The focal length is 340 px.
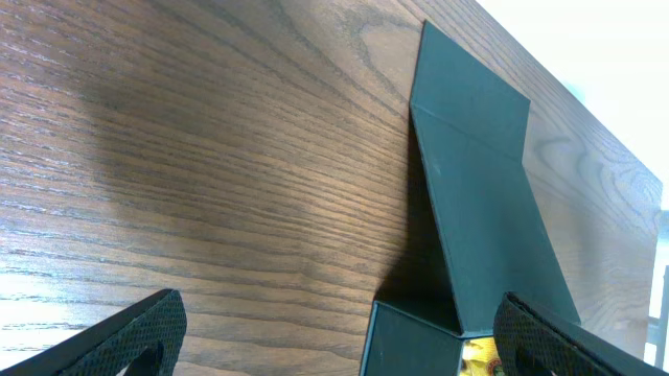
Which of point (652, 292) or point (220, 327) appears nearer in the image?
point (220, 327)

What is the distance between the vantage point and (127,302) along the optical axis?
173 millimetres

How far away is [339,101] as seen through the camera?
0.800 ft

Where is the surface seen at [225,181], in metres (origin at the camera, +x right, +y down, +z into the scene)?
(-0.066, -0.004, 0.199)

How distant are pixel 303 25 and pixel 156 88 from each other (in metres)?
0.103

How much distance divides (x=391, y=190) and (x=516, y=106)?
8.72 inches

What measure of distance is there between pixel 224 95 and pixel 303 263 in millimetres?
120

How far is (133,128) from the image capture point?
0.559 feet

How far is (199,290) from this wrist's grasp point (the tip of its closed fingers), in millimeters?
128

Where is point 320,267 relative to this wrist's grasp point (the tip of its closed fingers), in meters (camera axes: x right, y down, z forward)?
(-0.011, 0.023, 0.147)

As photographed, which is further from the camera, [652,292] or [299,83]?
[652,292]

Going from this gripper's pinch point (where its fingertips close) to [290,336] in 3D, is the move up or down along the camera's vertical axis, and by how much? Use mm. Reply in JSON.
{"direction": "down", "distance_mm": 67}

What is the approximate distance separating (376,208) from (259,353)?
13.3cm

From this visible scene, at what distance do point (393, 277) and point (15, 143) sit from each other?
25.3 centimetres

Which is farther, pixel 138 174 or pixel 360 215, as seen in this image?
pixel 360 215

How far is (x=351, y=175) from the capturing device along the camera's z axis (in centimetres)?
25.4

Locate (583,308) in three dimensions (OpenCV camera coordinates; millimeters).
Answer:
(409, 200, 558)

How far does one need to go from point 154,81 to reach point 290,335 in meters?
0.177

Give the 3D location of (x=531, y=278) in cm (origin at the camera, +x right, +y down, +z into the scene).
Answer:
(16.6, 7.7, 28.8)

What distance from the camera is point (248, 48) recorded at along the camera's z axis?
0.666 ft

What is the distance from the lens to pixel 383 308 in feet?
0.886

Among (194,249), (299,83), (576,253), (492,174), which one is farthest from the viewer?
(576,253)

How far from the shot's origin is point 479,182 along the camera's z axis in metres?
0.303

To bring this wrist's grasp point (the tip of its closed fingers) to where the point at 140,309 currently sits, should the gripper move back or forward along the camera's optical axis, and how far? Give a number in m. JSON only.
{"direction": "back", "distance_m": 0.017}

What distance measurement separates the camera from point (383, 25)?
0.265m

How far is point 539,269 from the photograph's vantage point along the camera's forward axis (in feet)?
1.004

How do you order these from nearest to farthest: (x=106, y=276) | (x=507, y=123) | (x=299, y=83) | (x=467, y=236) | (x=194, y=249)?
(x=106, y=276), (x=194, y=249), (x=299, y=83), (x=467, y=236), (x=507, y=123)
